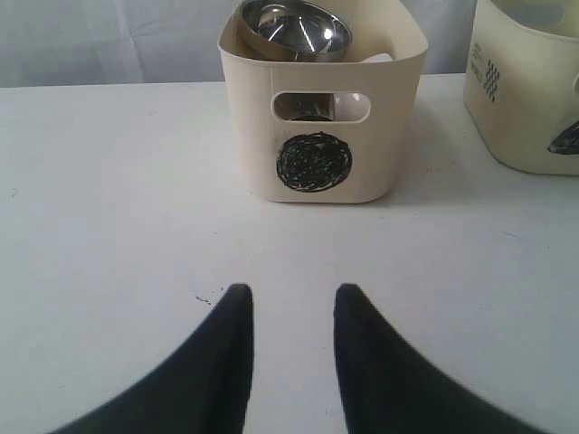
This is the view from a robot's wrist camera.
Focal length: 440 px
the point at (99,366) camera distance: 28.5 cm
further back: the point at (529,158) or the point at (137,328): the point at (529,158)
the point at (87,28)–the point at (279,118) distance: 48.7 cm
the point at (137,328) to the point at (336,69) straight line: 22.9 cm
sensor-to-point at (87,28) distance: 68.3 cm
